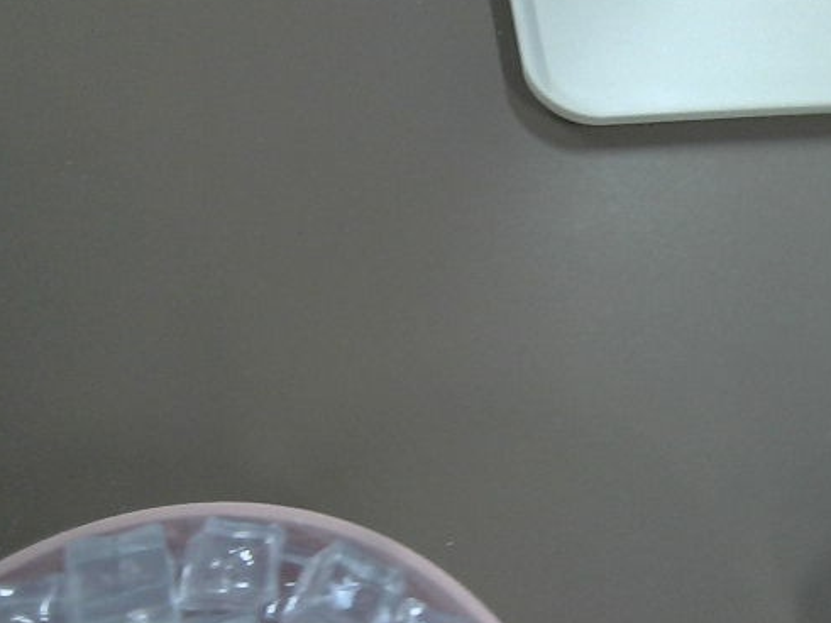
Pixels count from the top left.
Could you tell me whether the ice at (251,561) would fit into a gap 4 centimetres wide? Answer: Yes.
